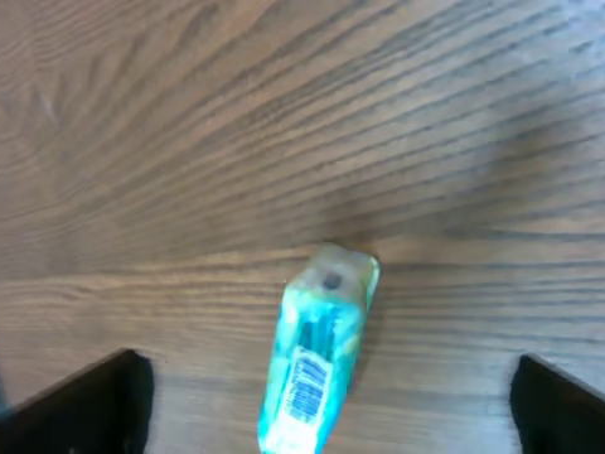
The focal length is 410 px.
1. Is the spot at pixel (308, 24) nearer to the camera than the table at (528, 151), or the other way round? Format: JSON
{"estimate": "table at (528, 151)"}
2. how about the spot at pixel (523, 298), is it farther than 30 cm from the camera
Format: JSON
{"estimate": false}
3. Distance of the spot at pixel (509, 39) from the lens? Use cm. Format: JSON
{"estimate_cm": 13.7}
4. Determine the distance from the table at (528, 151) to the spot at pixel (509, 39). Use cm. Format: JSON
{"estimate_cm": 4.0}
